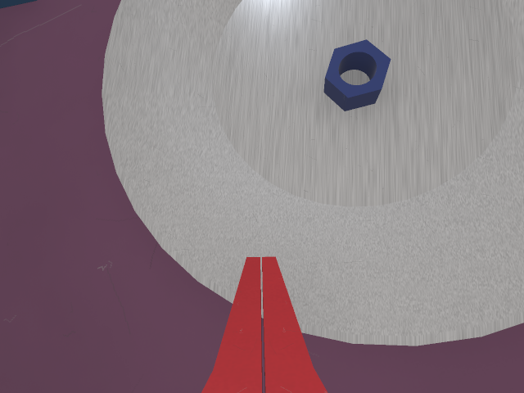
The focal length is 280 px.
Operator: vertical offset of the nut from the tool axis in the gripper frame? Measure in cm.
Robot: 8.4 centimetres up.
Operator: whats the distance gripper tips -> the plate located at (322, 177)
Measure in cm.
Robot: ~5.7 centimetres.
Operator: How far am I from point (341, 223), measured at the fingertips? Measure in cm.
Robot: ~4.6 centimetres.
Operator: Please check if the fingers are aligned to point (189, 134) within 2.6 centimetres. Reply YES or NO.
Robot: NO.
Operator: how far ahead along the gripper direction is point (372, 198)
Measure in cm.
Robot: ~3.0 centimetres.
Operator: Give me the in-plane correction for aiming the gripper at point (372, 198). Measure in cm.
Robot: 5.2 centimetres to the right and 2.1 centimetres up.
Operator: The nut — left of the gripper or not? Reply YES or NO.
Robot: NO.
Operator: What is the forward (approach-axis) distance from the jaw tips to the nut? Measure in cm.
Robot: ~5.1 centimetres.
